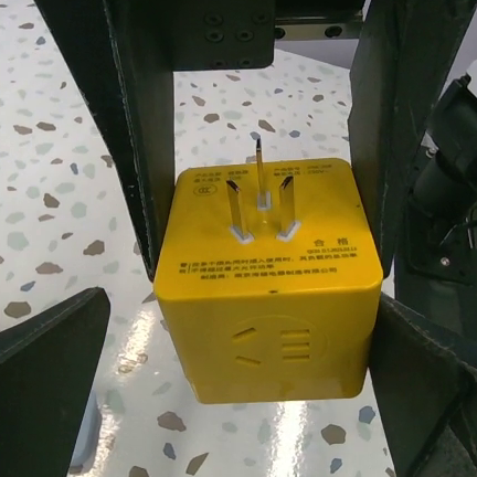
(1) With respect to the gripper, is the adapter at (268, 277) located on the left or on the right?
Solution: Right.
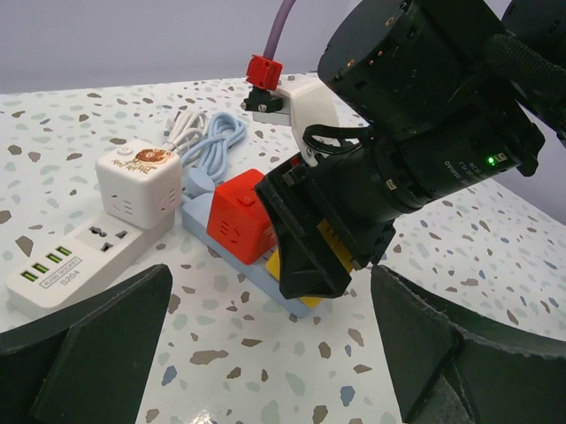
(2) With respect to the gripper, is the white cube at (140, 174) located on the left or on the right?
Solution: Left.
